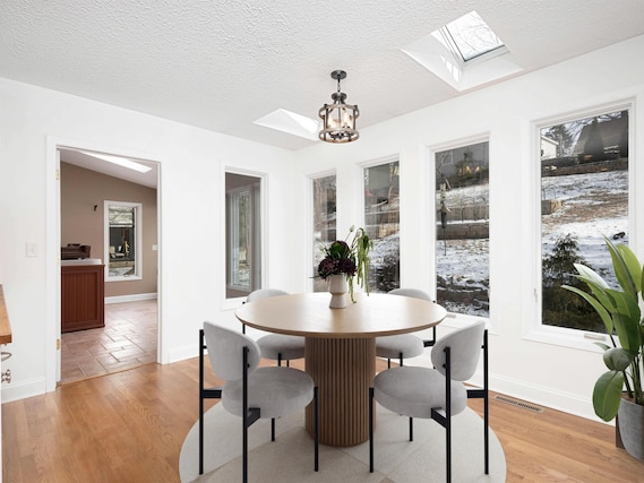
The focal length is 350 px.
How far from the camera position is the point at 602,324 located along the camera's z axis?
2418mm

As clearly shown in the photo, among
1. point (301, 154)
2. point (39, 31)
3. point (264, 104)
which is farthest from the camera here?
point (301, 154)

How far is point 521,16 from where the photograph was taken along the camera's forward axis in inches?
79.4

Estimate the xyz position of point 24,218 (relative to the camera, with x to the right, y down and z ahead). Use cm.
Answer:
(-239, -18, 290)

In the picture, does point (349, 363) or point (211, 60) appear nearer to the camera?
point (349, 363)

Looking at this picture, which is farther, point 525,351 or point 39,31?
point 525,351

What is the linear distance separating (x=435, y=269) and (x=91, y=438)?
2973mm

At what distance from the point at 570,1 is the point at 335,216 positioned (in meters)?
2.99

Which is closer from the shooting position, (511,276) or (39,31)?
(39,31)

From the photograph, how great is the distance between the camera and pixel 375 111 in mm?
3446

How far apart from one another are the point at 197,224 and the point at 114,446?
230 centimetres

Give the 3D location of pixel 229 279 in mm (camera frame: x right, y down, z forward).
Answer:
(-1150, 479, 4398)

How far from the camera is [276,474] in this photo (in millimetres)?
1847

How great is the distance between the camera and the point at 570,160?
258cm

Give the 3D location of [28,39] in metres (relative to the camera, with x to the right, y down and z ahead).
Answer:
(-1.85, -1.28, 2.28)

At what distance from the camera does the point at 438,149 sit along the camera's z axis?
132 inches

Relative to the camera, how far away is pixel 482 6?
6.32ft

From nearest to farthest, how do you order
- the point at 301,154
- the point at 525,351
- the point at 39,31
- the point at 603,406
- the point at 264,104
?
1. the point at 603,406
2. the point at 39,31
3. the point at 525,351
4. the point at 264,104
5. the point at 301,154

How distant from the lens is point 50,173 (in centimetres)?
302

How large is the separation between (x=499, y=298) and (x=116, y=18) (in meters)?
3.28

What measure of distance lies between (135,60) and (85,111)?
104 cm

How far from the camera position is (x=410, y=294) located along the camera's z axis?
9.60 ft

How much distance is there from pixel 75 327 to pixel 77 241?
261 cm
